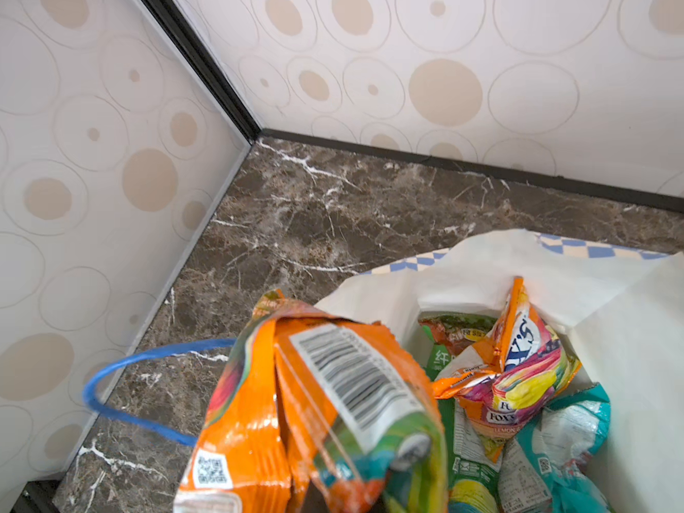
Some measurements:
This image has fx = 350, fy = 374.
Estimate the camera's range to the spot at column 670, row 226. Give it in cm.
Depth: 42.1 cm.
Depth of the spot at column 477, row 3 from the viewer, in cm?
Close to 37.9 cm.
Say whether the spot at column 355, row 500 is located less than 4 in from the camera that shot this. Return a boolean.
True
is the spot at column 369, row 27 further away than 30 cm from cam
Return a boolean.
True
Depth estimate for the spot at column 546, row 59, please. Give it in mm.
About 396 mm.
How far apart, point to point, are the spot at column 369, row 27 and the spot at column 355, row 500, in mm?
Estimated: 506 mm.
